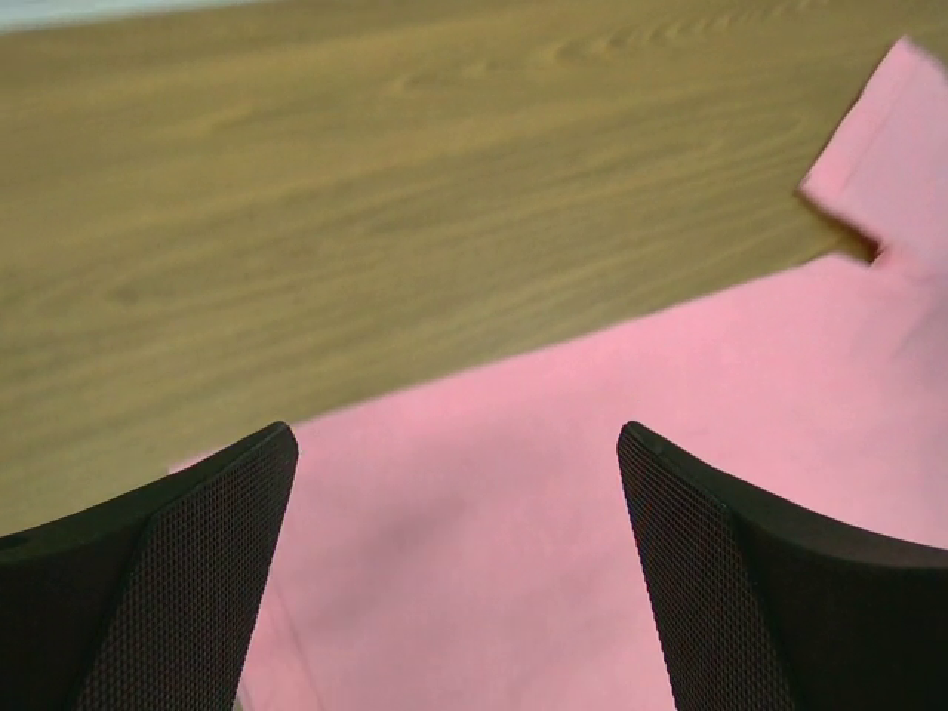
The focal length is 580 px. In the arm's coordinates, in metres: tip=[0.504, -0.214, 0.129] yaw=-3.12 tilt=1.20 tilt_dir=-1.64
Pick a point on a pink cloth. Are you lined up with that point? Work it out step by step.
Pink cloth: at (455, 573)
Spot straight below the gripper: (410, 481)
Offset right in the image: about 0.020 m
Offset up in the image: about -0.037 m
Image right, in the arm's axes = (cos(yaw), sin(yaw)) = (cos(-3.12), sin(-3.12)) = (-1.000, -0.022)
Image up, in the arm's axes = (-sin(yaw), cos(yaw)) = (0.022, -1.000)
Move = offset right * image right + offset up * image up = 0.020 * (-1.000, -0.022) + (-0.037) * (0.022, -1.000) = (-0.021, 0.037) m
Goal = tip + move = (0.504, -0.214) + (-0.021, 0.037) = (0.483, -0.177) m
Distance to move = sqrt((-0.021)^2 + 0.037^2) = 0.043 m
Lined up (within 0.02 m)? 0.043 >= 0.02, so no
